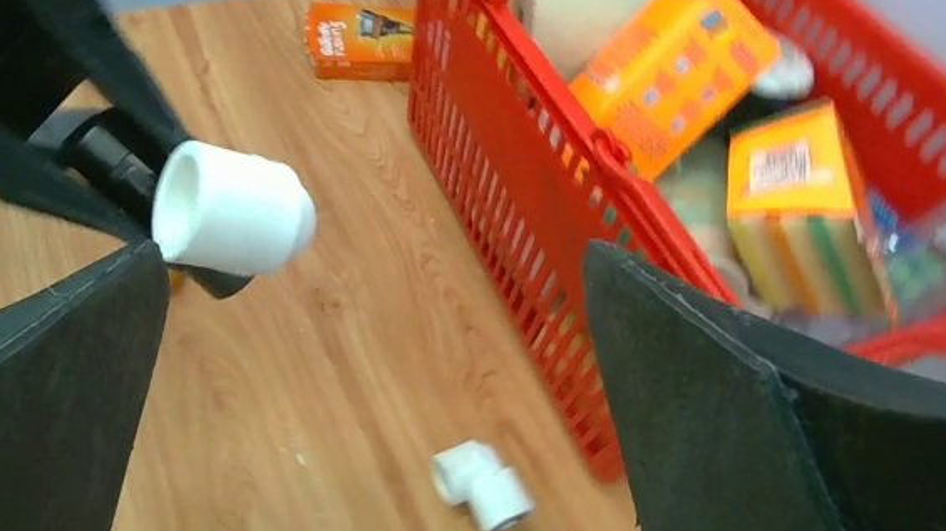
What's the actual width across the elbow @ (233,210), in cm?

roughly 3.4 cm

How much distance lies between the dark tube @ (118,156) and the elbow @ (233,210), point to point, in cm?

7.5 cm or so.

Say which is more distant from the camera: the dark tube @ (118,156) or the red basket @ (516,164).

The red basket, by depth.

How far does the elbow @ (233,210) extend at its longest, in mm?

I'd say 48 mm.

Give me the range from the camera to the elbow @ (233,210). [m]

Somewhere near 0.194 m.

